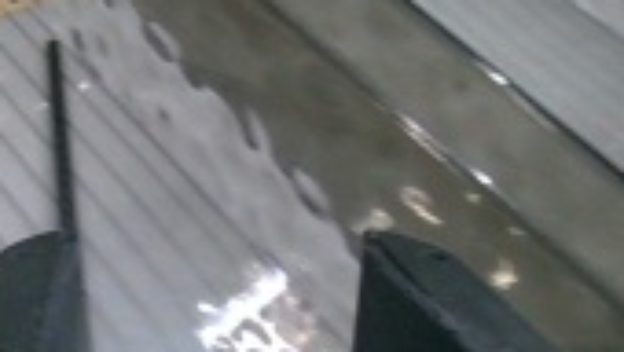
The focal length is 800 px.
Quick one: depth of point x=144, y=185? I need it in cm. 23.3
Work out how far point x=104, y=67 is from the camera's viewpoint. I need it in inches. 9.8
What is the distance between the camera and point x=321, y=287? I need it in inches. 8.5
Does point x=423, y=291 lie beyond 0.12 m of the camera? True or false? false
